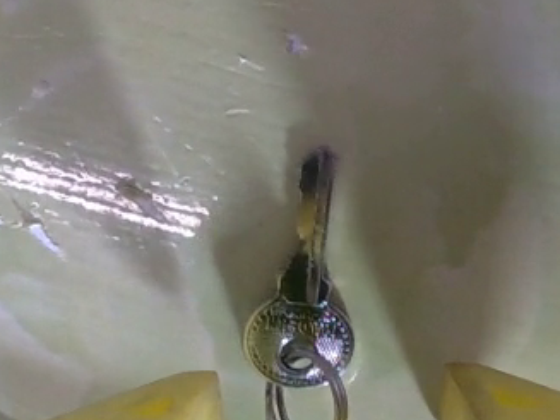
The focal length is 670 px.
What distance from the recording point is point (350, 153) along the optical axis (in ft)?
0.294

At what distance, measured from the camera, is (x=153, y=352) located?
0.106 m

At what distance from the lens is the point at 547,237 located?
0.086 metres

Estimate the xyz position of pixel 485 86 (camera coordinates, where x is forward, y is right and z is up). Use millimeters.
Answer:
(83, 26, 16)

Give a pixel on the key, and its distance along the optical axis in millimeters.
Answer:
(307,292), 95 millimeters

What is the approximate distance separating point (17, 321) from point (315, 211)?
0.175 feet

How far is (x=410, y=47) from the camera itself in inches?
3.28

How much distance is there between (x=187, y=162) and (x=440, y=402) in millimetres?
49

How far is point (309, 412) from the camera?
10.3 centimetres

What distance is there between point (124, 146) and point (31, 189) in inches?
0.68

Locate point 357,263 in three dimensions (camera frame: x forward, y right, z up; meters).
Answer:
(0.094, 0.011, -0.007)

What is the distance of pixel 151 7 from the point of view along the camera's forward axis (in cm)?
9.0

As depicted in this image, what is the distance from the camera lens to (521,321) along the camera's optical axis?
91 millimetres

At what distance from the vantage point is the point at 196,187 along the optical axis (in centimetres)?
9.7
